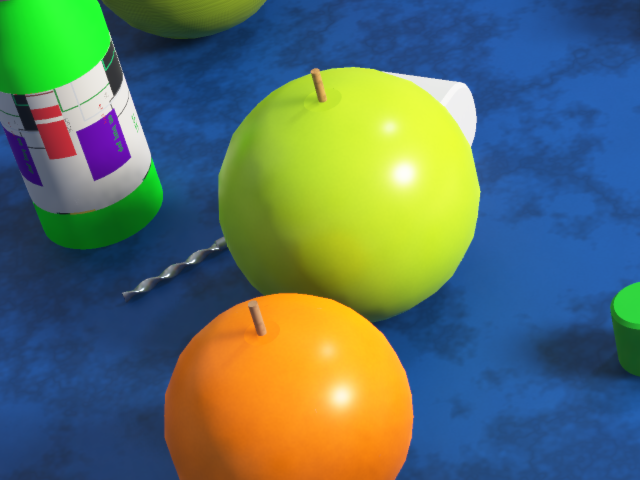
What distance is point column 188, row 2 from the camera at?
(1) 1400 mm (2) 701 mm
(2)
What distance is point column 408, row 363 from the camera at?
(1) 581 mm (2) 907 mm
(1)
What distance is point column 279, row 378 from the camera at?
(1) 501 mm (2) 1030 mm
(1)
What distance is point column 97, row 6 from the camera at?
(1) 1027 mm (2) 623 mm
(2)
